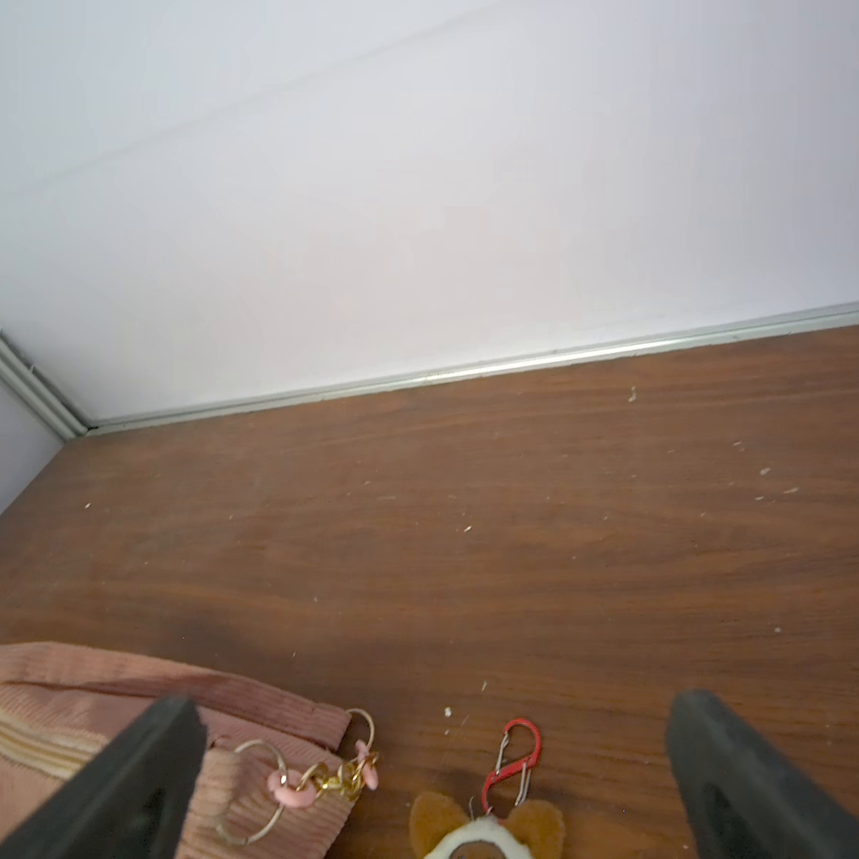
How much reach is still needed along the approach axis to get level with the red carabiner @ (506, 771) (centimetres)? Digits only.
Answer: 10.6
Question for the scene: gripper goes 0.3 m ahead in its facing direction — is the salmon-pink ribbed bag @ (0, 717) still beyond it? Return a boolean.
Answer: false
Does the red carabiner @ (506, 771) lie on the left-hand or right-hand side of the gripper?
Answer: right
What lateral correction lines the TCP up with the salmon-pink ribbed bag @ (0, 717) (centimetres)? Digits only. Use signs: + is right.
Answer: -25.7
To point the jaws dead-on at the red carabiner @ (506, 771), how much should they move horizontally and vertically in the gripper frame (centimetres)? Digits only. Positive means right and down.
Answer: 4.7, 20.1
